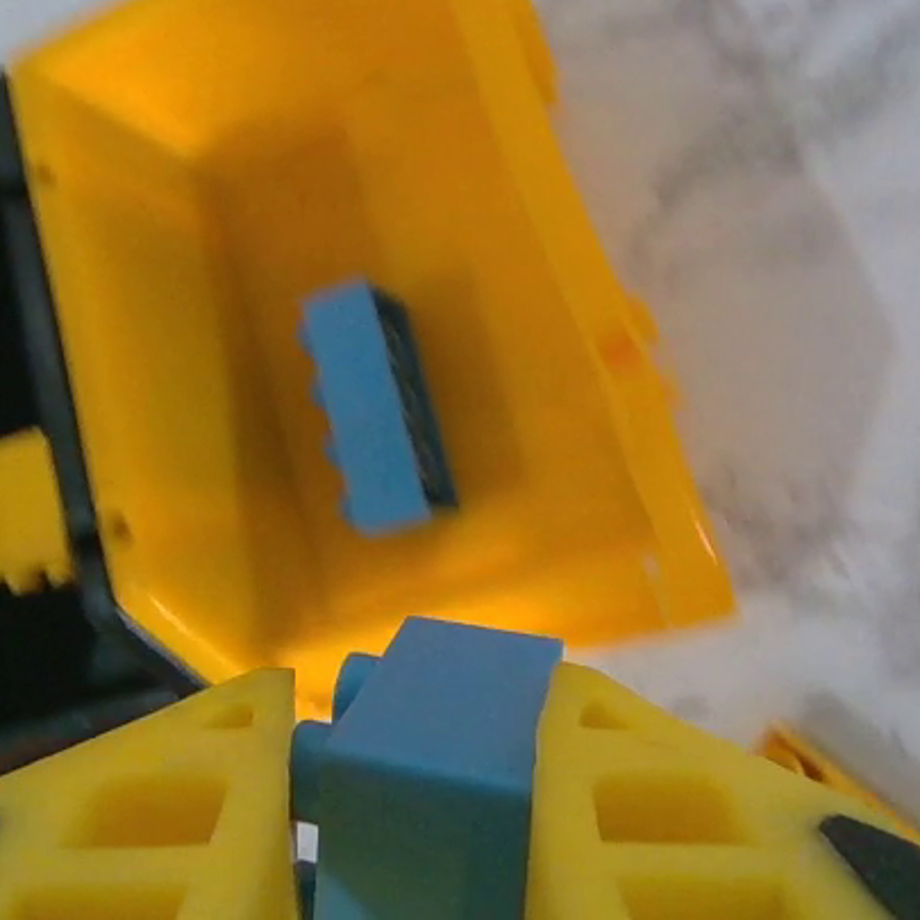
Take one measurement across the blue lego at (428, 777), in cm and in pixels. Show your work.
Actual span ~ 1.8 cm
Edge pixels: (320, 762), (529, 792)
Span in the image = sqrt((529 - 320)**2 + (792 - 762)**2) = 211 px
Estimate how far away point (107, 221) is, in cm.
22.2
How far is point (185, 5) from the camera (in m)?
0.213
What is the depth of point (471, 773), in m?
0.076
